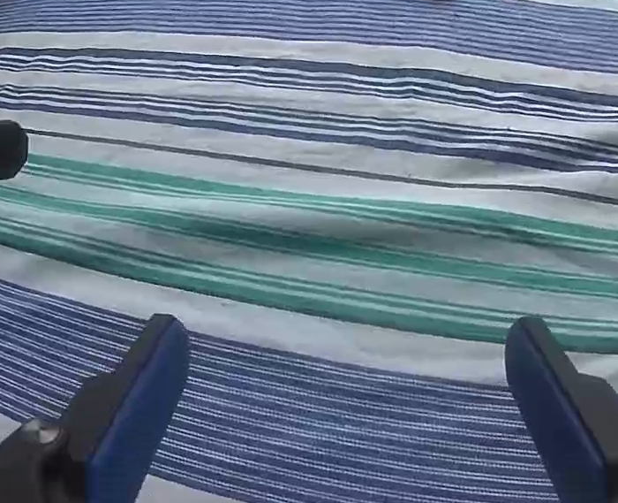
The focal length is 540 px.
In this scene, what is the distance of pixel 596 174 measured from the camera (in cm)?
19.3

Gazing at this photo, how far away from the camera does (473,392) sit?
0.538 feet

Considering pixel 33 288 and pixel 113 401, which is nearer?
pixel 113 401

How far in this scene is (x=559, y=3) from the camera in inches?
9.65

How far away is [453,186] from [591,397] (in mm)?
128

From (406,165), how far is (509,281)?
0.202 ft

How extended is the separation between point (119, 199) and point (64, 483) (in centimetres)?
16.0

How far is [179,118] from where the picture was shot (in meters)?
0.23

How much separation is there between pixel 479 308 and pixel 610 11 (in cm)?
18.7

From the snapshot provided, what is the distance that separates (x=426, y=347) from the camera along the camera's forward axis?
0.569 ft

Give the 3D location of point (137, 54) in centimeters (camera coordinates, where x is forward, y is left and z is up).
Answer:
(26.0, 9.1, 10.0)

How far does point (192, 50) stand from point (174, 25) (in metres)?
0.03

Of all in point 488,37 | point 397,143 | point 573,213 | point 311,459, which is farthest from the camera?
point 488,37

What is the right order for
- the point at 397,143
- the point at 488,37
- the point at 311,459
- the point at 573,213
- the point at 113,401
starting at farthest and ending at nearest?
1. the point at 488,37
2. the point at 397,143
3. the point at 573,213
4. the point at 311,459
5. the point at 113,401

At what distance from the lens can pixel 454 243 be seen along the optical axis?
18.9cm

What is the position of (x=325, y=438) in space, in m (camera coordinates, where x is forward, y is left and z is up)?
(0.164, -0.004, -0.059)

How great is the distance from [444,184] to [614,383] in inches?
3.85

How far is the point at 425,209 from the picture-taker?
195 millimetres

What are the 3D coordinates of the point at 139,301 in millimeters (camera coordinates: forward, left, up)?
(194, 62, -20)

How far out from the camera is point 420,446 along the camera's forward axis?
15.8 centimetres

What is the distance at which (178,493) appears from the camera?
0.526 feet

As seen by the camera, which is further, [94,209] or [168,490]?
[94,209]
